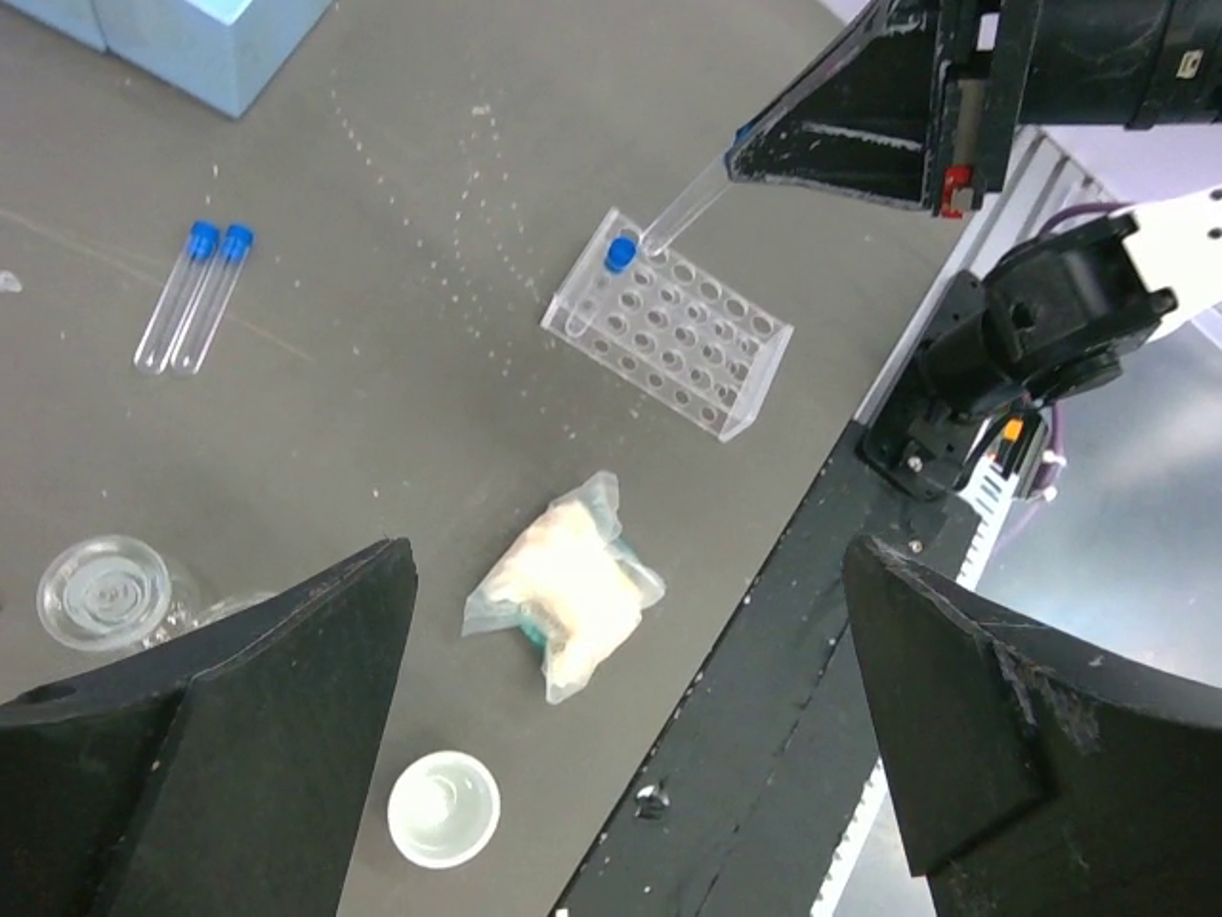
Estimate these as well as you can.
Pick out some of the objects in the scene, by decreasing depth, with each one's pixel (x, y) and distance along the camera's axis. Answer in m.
clear test tube rack: [663, 325], 0.467 m
blue box: [224, 54], 0.369 m
plastic bag: [569, 581], 0.360 m
clear glass container: [105, 593], 0.324 m
small white cup: [443, 810], 0.319 m

